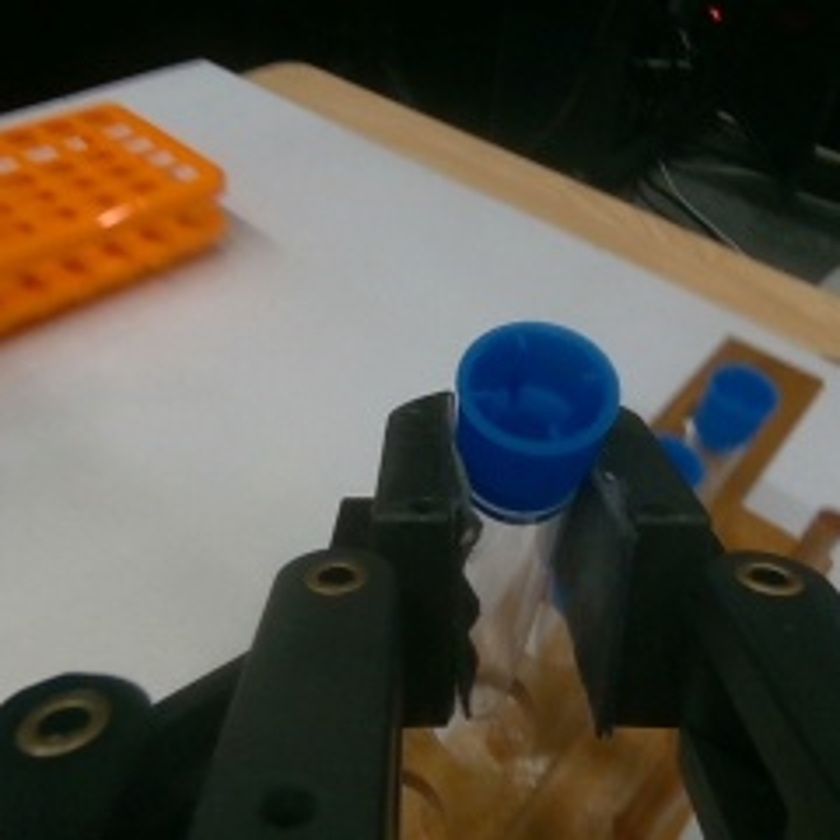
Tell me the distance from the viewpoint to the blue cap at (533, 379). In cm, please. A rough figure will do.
8

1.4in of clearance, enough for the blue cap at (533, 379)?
Yes

